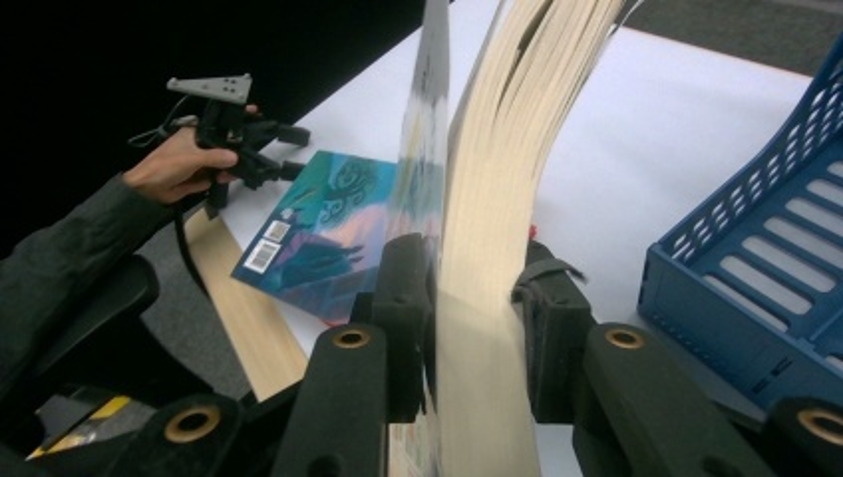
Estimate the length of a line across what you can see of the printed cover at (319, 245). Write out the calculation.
Physical span ≈ 16.5 cm
Opposite edges: (292, 303), (361, 157)
Apparent span = √((361 - 292)² + (303 - 157)²) = 161 px
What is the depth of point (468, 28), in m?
0.604
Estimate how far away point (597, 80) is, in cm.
47.2
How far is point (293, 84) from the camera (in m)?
0.949
